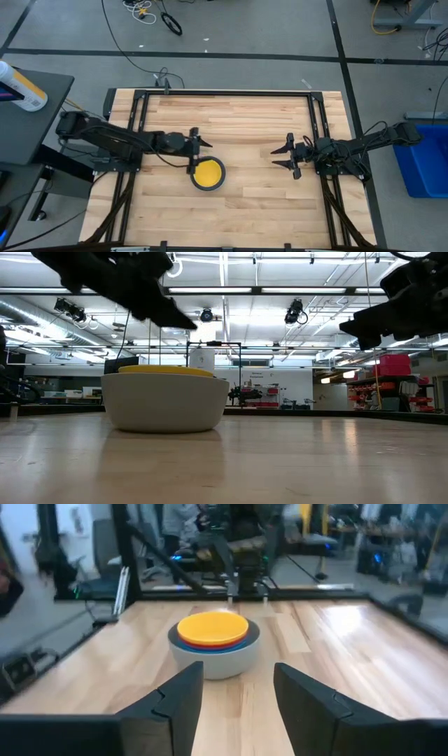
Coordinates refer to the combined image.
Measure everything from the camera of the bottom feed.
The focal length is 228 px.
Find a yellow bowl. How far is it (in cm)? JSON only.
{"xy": [212, 626], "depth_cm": 41.1}
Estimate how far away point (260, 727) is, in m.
0.277
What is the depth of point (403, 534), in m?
3.556
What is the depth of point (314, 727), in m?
0.070
